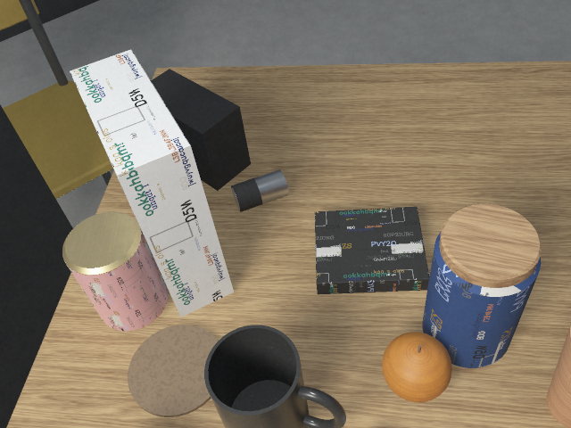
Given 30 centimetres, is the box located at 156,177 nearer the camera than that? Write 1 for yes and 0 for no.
0
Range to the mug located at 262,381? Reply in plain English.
The mug located at 262,381 sits about 54.6 centimetres away.
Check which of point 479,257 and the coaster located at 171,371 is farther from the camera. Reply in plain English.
The more distant is the coaster located at 171,371.
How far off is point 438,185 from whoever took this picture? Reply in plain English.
Point 438,185 sits about 69.0 centimetres away.
